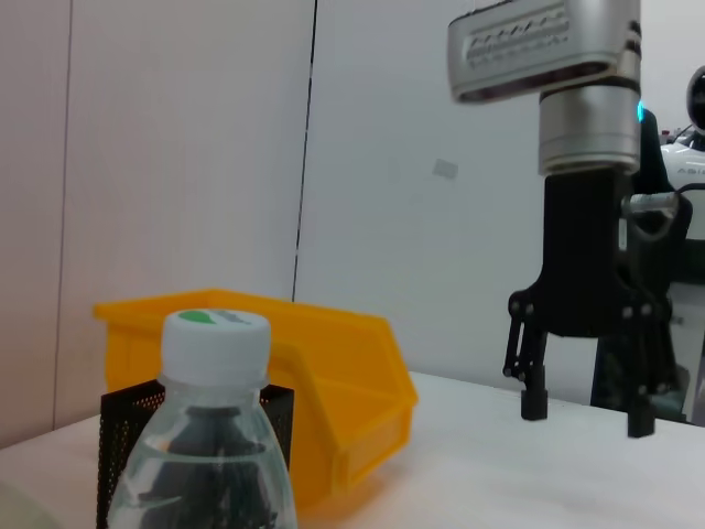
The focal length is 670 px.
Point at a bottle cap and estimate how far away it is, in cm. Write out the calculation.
Location: (214, 347)
Opposite edges: (162, 345), (268, 350)
Size in pixels = √((268 − 162)² + (350 − 345)²) = 106 px
True size ≈ 3.0 cm
Depth = focal length × true size / size in pixels = 670 × 3.0 / 106 = 19.0 cm
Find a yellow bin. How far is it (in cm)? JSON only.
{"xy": [338, 357], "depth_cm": 55.1}
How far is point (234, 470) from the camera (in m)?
0.192
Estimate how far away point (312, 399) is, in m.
0.419
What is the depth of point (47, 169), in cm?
54.1
